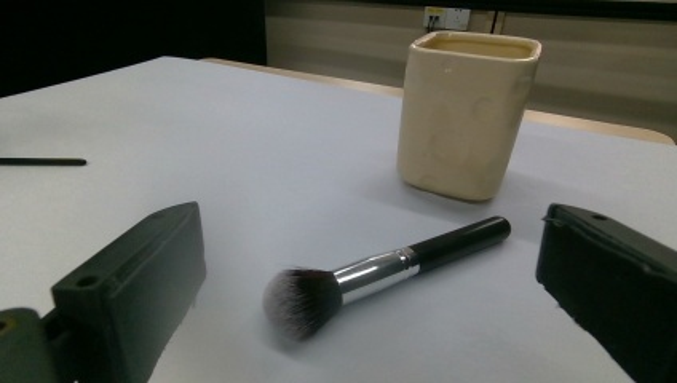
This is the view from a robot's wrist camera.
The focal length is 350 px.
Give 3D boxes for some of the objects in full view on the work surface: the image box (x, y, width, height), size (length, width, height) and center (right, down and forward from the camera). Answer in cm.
- black makeup brush: [263, 217, 248, 123], [15.8, 2.5, 2.5], [3.6, 4.1, 19.9] cm

